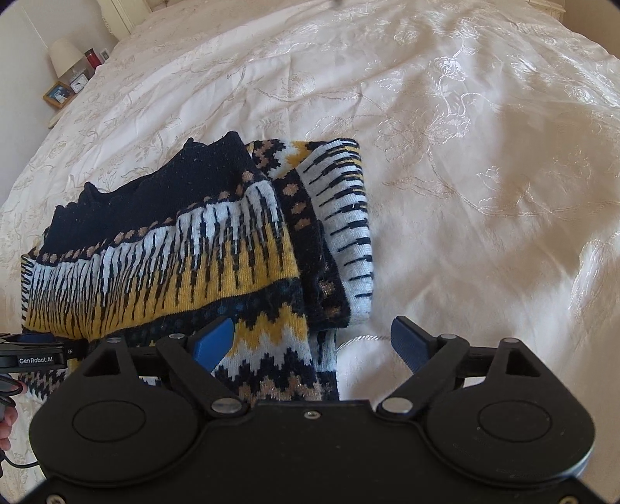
Along the camera's viewing axis, the bed at (465,155) is 8.1 inches out.
The camera's distance to the surface at (136,194) is greater than its distance to the surface at (433,325) by 4.6 inches.
The range from the camera to the surface at (162,126) is 13.1 inches.
The vector from the surface at (344,71) to the bed at (465,155) has a length of 7.7 inches.
